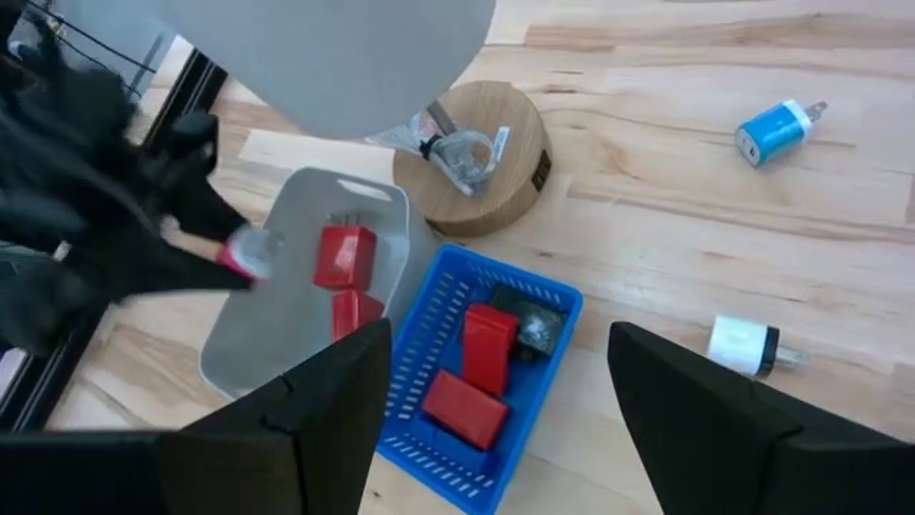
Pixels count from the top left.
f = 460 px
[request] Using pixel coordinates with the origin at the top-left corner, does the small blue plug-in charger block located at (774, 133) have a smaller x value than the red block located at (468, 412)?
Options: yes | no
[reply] no
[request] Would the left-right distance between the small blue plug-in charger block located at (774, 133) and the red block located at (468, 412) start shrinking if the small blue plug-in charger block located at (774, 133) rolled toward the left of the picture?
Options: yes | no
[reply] yes
